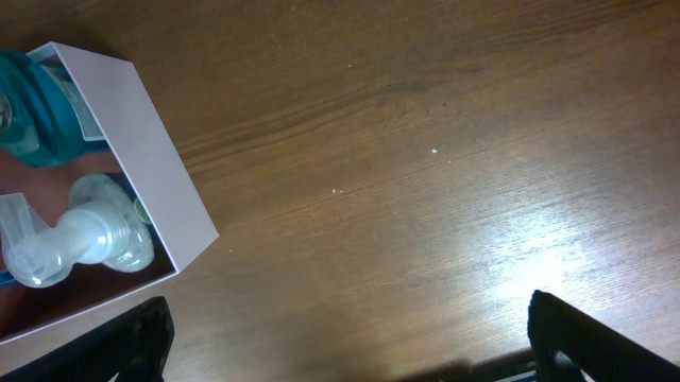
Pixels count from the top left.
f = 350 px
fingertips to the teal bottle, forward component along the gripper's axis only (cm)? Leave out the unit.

14.6

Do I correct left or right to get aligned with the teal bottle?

left

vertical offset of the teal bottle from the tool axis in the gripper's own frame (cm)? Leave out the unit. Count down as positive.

-1.2

